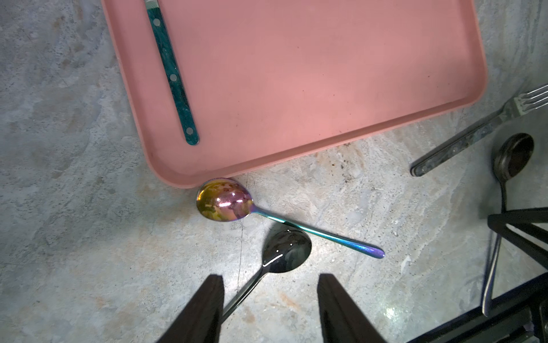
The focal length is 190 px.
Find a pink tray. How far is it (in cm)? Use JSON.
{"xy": [326, 74], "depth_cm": 20.5}
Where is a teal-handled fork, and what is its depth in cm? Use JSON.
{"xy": [173, 77], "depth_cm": 17.7}
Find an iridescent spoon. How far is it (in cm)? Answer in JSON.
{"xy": [224, 200], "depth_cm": 17.0}
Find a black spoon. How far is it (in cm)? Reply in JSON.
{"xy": [287, 251], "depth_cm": 18.1}
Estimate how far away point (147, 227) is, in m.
0.180
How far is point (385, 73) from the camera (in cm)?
21.7
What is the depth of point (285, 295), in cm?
20.0
